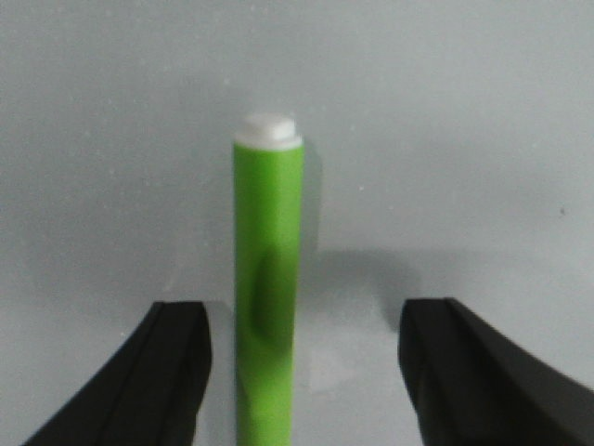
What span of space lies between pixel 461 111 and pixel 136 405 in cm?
9.0

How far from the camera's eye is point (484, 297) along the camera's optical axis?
0.121 metres

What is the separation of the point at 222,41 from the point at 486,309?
9.4 cm

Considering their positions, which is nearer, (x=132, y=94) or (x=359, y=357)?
(x=132, y=94)

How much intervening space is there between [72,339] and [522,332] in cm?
12.2

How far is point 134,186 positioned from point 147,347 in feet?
0.131

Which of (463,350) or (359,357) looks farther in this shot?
(359,357)

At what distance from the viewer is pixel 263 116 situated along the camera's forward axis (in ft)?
0.343

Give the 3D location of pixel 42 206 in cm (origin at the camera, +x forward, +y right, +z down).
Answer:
(11.4, -6.2, -0.1)

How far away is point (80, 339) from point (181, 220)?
4.6cm

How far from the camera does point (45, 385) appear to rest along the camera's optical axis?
13.1cm

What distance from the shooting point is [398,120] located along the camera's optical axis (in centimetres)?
10.6

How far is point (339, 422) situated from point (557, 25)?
0.116m

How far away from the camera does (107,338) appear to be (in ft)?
0.413

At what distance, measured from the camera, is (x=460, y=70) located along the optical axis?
103 millimetres

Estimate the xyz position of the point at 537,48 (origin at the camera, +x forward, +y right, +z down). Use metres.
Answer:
(0.101, 0.053, -0.036)

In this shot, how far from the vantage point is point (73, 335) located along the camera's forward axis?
12.6 cm

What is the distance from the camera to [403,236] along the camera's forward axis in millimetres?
115

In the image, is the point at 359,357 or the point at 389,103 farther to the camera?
the point at 359,357

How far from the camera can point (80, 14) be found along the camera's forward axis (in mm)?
100

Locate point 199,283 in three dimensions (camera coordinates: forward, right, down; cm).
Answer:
(12.0, -2.5, 1.9)
